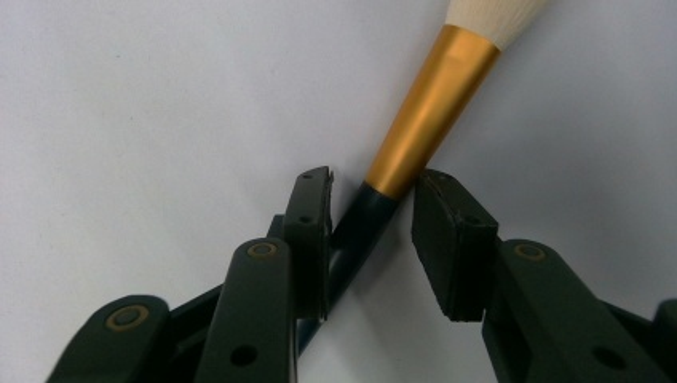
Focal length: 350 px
<question>depth from camera for the brush at (428, 112)
Answer in centimetres. Number only.</question>
<answer>9.0</answer>
<question>Work out how far the point at (249, 112) is from the camera's viewpoint. Answer in centimetres. Number only.</question>
<answer>10.7</answer>
<question>Range to the point at (118, 259)? Answer in centimetres. Number only.</question>
<answer>12.7</answer>
<question>Guess how far the point at (527, 221) is from the lens. Answer in centimetres. Number only.</question>
<answer>10.7</answer>
<question>What's the distance between the point at (270, 195) and the point at (251, 144)? Answer in centimetres. Number only.</question>
<answer>1.8</answer>
<question>what is distance of the point at (248, 134) to the camera
Answer in centimetres. Number only.</question>
<answer>10.9</answer>
<question>Measure the straight-line distance from the point at (527, 221) to the brush at (428, 112). Answer in centimetres. Number only.</question>
<answer>4.9</answer>
